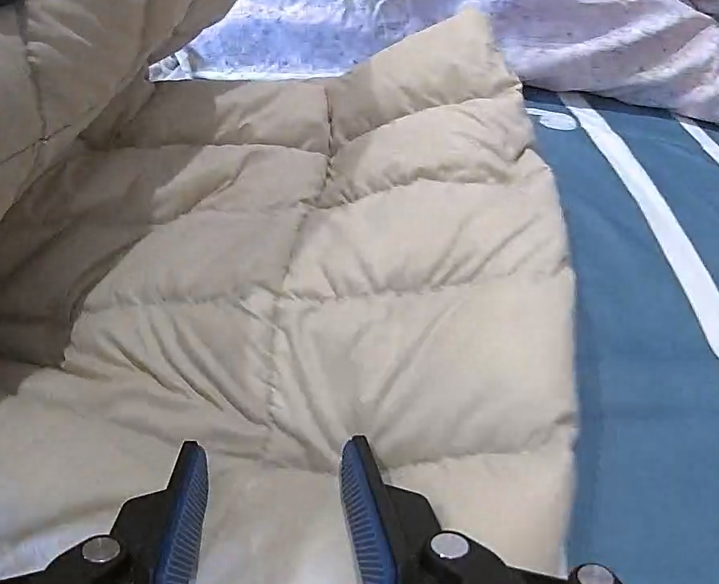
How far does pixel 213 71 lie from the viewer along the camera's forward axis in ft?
1.347

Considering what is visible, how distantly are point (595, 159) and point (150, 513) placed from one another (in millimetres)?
342

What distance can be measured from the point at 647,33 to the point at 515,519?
16.69 inches

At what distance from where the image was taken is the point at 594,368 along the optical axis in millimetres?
194

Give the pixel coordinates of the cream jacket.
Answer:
[276, 290]

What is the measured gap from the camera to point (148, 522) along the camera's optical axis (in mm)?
76

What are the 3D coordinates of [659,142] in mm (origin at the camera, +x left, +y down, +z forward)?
(-252, -125, 343)

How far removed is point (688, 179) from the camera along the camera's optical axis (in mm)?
307

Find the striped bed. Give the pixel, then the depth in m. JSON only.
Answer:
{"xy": [677, 331], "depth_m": 0.207}

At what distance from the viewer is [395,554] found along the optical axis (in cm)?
7.3

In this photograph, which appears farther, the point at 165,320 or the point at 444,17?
the point at 444,17

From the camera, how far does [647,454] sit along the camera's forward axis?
16.4 cm

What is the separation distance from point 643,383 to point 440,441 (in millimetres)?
128

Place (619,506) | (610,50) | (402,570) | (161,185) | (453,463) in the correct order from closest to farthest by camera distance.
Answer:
(402,570), (453,463), (619,506), (161,185), (610,50)

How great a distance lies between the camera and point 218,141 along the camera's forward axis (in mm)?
195

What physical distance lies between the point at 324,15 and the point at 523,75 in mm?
169

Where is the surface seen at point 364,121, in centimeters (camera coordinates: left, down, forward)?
(-0.4, -7.0, 19.7)

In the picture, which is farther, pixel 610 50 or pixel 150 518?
pixel 610 50

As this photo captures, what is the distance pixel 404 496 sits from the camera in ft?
0.296
